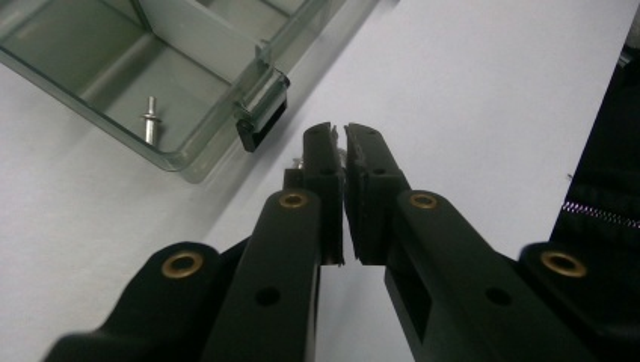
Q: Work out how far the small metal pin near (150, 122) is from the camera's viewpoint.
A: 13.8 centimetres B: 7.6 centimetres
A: A
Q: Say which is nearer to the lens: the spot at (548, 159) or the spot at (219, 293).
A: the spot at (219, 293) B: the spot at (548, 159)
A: A
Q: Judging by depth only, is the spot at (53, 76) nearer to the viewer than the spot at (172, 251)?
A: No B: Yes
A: A
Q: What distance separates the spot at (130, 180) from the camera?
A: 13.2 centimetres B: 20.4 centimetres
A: A
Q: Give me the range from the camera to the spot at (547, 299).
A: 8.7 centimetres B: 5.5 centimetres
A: B
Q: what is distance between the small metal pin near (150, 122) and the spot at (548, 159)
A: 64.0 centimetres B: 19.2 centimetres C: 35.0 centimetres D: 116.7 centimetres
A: B
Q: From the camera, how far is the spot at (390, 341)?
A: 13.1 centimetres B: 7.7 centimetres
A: A
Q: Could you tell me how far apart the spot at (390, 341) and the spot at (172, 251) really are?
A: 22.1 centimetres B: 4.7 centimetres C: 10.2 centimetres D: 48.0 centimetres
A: C
